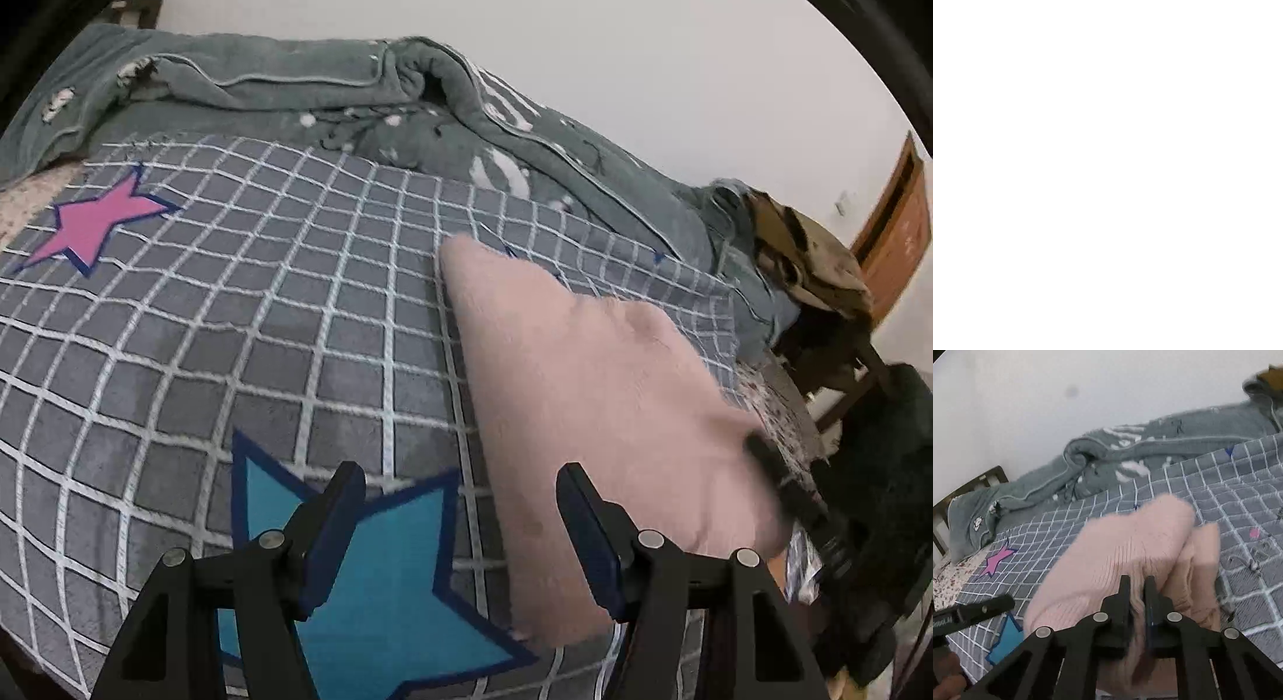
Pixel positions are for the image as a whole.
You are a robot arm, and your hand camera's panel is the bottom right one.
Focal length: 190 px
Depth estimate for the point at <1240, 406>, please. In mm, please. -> 485
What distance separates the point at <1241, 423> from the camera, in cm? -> 34.7
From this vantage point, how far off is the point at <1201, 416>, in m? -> 0.470
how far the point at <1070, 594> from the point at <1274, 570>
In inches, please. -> 7.8
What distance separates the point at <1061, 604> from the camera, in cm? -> 12.0
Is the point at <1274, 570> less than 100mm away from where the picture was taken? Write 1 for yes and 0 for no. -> 0
